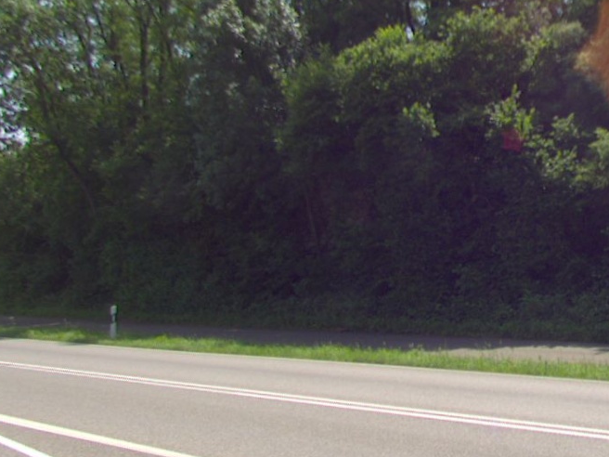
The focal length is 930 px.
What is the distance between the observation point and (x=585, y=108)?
26.2 meters

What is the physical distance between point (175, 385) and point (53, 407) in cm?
328

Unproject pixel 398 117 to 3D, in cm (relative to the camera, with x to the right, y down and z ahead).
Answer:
(271, -308, 2657)

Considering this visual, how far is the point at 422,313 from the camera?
27.5 metres

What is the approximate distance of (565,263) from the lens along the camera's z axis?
24.0 meters

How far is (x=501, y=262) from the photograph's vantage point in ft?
94.8

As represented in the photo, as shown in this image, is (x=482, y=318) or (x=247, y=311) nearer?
(x=482, y=318)

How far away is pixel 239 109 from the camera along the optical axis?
31.9 m

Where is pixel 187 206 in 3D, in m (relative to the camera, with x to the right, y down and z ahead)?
(-4.32, -0.80, 37.27)

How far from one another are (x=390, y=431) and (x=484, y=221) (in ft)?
56.6

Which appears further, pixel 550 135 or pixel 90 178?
pixel 90 178

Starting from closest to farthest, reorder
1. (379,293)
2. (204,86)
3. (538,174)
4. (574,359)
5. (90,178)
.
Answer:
(574,359)
(538,174)
(379,293)
(204,86)
(90,178)

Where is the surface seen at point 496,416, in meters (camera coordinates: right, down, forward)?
(2.29, 2.20, 10.86)

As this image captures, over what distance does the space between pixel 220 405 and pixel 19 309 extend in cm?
4401

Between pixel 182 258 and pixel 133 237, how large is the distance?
3.71 m

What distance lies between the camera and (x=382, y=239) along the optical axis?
28.4 metres

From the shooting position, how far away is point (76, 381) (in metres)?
18.6

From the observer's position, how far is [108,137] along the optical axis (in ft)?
160

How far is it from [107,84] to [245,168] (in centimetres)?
1842

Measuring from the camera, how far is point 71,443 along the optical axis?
1023cm

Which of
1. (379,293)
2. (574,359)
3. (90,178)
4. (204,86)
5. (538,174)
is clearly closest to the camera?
(574,359)

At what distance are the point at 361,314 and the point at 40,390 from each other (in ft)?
47.9
